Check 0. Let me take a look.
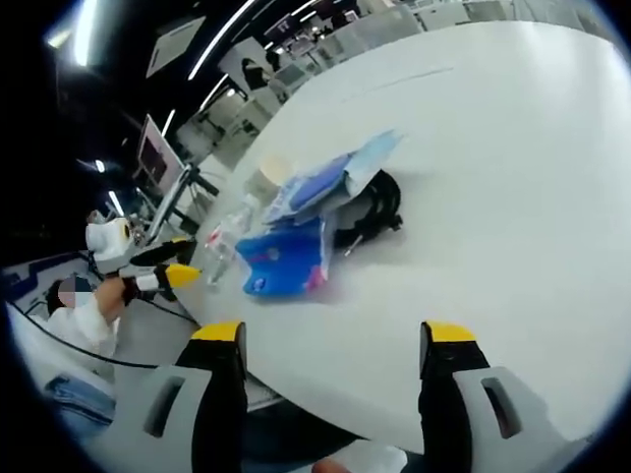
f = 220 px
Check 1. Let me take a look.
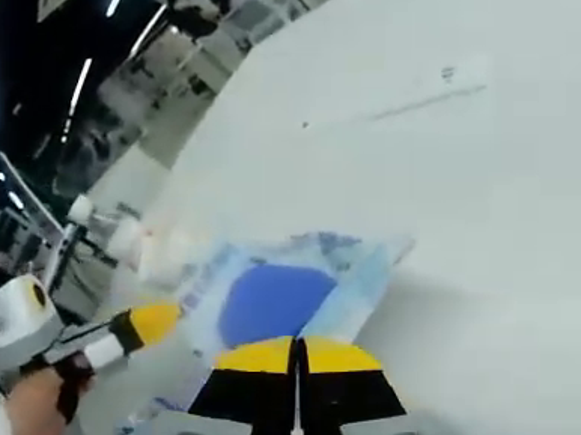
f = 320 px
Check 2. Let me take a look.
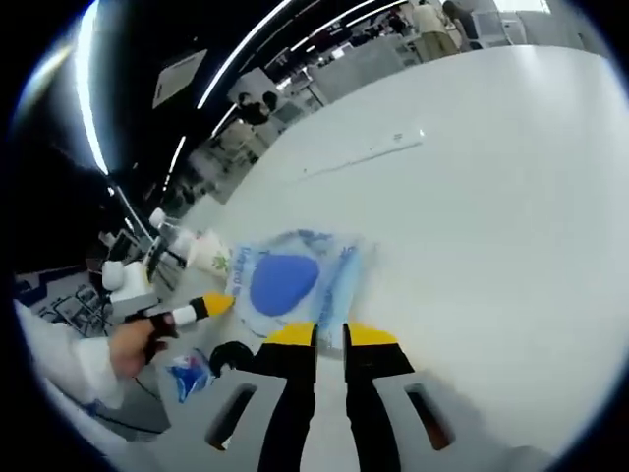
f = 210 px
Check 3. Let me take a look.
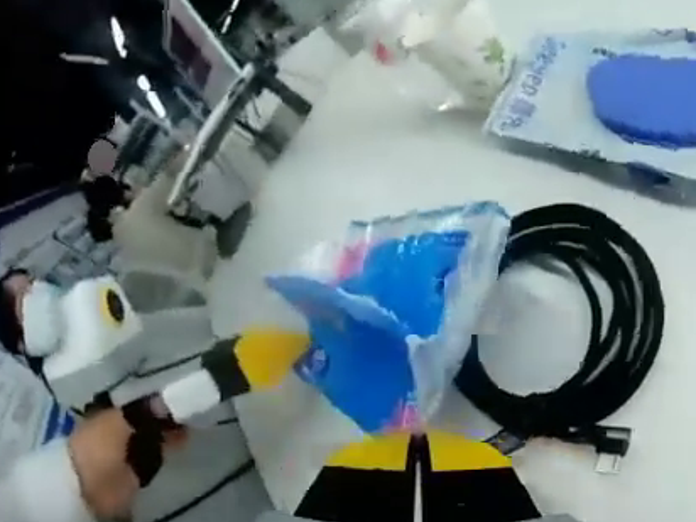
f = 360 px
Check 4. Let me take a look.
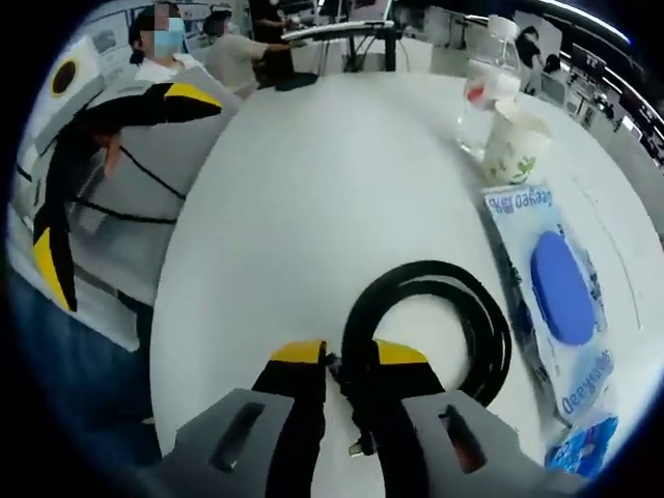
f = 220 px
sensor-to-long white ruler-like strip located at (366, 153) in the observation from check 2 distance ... 30.8 centimetres
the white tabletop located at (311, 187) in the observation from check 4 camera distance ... 20.1 centimetres
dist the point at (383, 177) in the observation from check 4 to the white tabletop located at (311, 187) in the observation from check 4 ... 6.8 centimetres
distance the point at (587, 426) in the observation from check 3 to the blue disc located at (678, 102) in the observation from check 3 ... 16.5 centimetres
